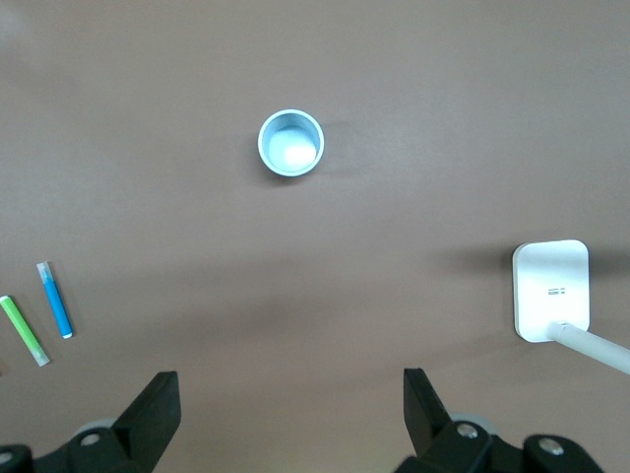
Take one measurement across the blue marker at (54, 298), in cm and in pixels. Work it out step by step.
True size ≈ 13.2 cm
Edges: (41, 262), (68, 337)
Size in the image = √((68 - 41)² + (337 - 262)²) = 80 px
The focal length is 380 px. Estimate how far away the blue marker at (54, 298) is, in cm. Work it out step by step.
Distance from the camera = focal length × true size / size in the image = 380 × 13.2 / 80 = 62.7 cm
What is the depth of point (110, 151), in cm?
61.0
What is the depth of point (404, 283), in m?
0.64
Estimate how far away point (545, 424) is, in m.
0.67
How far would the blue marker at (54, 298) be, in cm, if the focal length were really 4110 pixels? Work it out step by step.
Distance from the camera = focal length × true size / size in the image = 4110 × 13.2 / 80 = 678.1 cm
